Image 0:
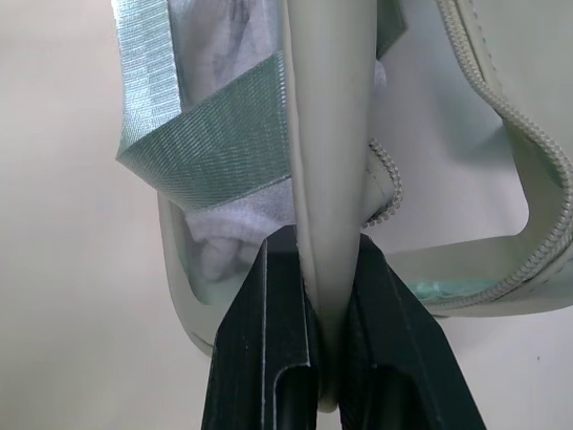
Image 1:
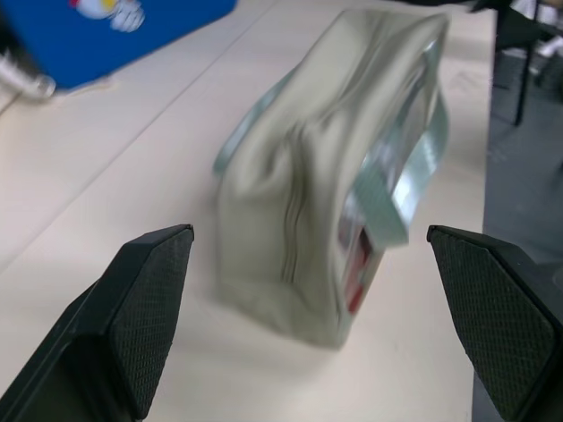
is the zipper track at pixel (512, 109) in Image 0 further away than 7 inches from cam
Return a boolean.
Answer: False
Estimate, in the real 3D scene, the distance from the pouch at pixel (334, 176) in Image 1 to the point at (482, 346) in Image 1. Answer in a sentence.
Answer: That's roughly 4.2 inches.
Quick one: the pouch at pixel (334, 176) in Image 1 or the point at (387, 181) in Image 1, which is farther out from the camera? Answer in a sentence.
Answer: The point at (387, 181) in Image 1 is the more distant one.
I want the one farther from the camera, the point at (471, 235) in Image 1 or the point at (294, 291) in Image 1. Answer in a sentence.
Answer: My answer is the point at (294, 291) in Image 1.
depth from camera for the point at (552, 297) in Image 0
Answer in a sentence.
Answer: That's 3.7 inches.
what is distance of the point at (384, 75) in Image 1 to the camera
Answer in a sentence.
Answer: Its depth is about 8.6 inches.
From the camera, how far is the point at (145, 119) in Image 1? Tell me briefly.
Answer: Looks like 16.5 inches.
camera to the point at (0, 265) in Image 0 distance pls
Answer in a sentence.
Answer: The camera is 7.2 inches from the point at (0, 265) in Image 0.
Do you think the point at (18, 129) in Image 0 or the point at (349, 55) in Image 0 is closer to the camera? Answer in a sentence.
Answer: That's the point at (349, 55) in Image 0.
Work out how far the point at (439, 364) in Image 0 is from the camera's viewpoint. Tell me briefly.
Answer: Looks like 2.4 inches.
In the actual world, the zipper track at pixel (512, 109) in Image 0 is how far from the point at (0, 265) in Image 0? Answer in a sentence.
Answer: They're about 8.1 inches apart.
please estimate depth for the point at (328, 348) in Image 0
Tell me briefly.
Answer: Somewhere near 2.7 inches.
